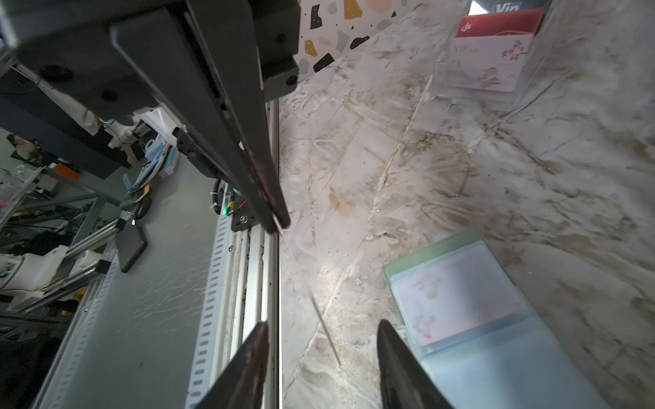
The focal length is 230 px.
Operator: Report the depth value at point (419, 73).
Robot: About 38.1 cm
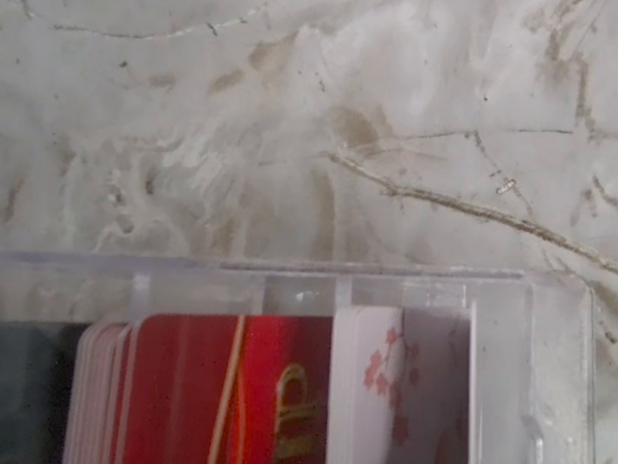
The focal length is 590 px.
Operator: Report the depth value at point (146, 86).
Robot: About 18.2 cm
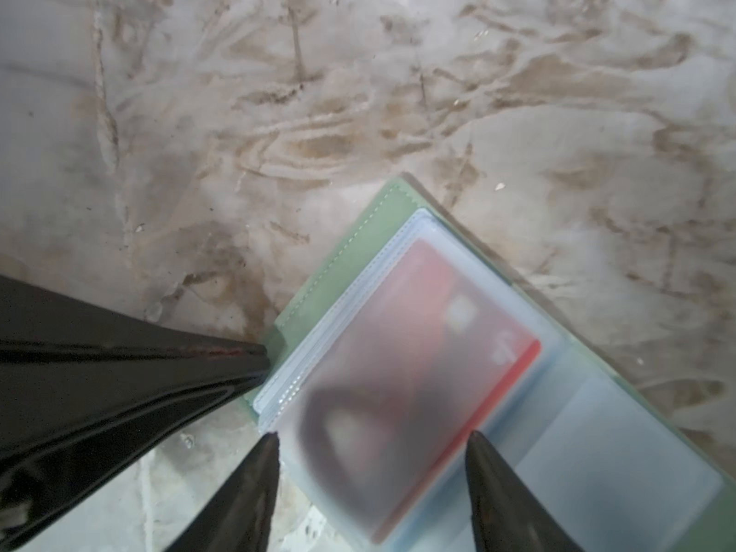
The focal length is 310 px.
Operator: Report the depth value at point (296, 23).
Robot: About 13.4 cm
